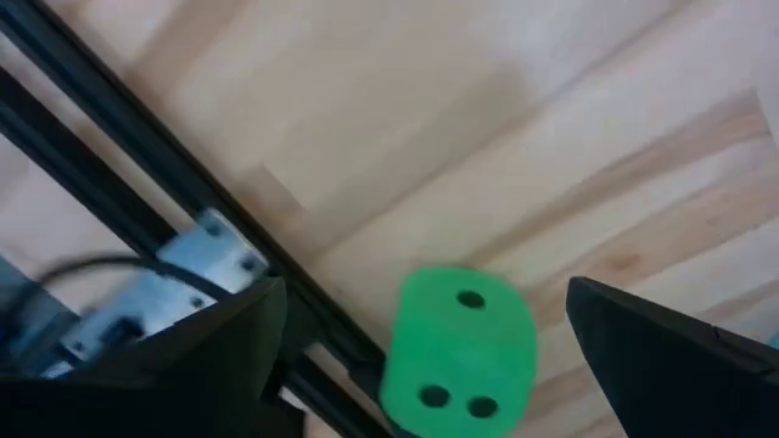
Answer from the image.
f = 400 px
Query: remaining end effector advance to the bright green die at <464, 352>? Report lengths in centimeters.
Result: 7
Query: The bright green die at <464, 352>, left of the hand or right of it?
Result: right
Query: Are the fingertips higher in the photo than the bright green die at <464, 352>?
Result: yes
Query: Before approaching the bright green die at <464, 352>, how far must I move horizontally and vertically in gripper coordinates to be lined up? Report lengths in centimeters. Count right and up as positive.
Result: 3, -8
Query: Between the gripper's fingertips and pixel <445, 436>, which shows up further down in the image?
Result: pixel <445, 436>
